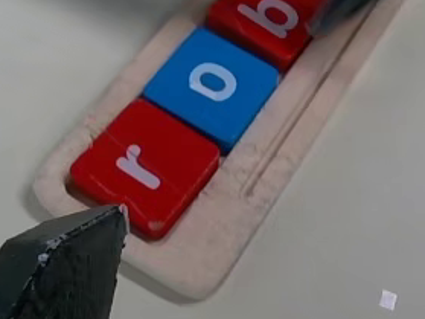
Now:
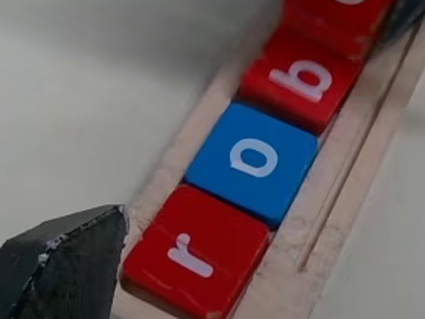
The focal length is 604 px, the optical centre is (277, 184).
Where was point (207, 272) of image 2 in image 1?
[155, 184]
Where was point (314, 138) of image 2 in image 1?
[275, 71]
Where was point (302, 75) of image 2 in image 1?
[269, 12]
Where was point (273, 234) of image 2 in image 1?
[224, 157]
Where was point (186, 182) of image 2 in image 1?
[143, 97]
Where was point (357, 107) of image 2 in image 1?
[319, 50]
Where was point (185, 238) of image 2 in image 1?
[135, 150]
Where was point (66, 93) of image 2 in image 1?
[31, 0]
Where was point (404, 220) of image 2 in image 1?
[353, 160]
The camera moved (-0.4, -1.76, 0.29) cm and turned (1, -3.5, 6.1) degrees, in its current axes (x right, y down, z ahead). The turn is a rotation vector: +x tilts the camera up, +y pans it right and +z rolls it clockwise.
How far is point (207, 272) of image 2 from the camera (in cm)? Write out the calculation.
Same point in image 1: (155, 184)
Lens distortion: small
Corrected for the turn = (155, 184) rotated by (-1, 3.5, -6.1) degrees = (194, 205)
Parallax in y = 205 − 272 = -67 px
Pixels from centre = 205 − 184 = 21 px
Depth = (focal length × move down − pixels from centre × move ahead) / parallax = (604 × (-1.76) − 21 × 0.29) / (-67) = (-1063.04 − 6.09) / (-67) = -1069.13 / (-67) = 16.0 cm
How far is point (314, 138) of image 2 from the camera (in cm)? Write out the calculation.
Same point in image 1: (275, 71)
Lens distortion: small
Corrected for the turn = (275, 71) rotated by (-1, 3.5, -6.1) degrees = (300, 81)
Parallax in y = 81 − 138 = -57 px
Pixels from centre = 81 − 184 = -103 px
Depth = (focal length × move down − pixels from centre × move ahead) / parallax = (604 × (-1.76) − (-103) × 0.29) / (-57) = (-1063.04 − (-29.87)) / (-57) = -1033.17 / (-57) = 18.1 cm
